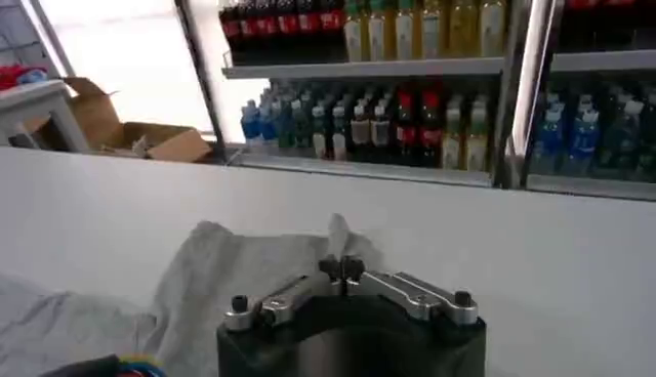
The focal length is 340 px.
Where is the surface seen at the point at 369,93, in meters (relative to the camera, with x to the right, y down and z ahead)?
(0.117, -0.315, 1.054)

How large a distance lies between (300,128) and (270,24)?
13.29 inches

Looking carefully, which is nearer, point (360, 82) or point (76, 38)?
point (360, 82)

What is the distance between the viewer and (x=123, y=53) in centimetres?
217.9

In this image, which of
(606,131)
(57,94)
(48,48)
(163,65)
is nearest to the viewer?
(606,131)

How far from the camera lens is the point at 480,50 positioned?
0.866m

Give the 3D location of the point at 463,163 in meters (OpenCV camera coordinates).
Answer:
(0.398, -0.096, 1.023)

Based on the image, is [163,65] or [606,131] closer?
[606,131]

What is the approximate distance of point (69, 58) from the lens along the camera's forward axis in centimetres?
239.9

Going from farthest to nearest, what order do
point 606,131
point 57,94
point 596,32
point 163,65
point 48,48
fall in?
point 48,48 > point 163,65 > point 57,94 > point 606,131 > point 596,32

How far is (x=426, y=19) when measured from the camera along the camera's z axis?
0.878m

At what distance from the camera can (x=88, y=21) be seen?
6.992ft

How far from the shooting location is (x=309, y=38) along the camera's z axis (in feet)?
3.379

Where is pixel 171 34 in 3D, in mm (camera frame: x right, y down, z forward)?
(-929, -931, 1950)

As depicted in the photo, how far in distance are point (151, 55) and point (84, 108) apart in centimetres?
58.2

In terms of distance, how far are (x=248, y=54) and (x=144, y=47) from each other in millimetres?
1404

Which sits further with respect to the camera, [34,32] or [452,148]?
[34,32]

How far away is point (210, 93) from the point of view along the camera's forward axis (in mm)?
2029

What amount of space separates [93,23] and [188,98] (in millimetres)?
748

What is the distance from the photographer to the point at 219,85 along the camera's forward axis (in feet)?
6.498

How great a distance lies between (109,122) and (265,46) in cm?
185.1

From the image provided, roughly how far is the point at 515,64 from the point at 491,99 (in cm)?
18.5

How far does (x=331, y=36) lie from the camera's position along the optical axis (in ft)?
3.292
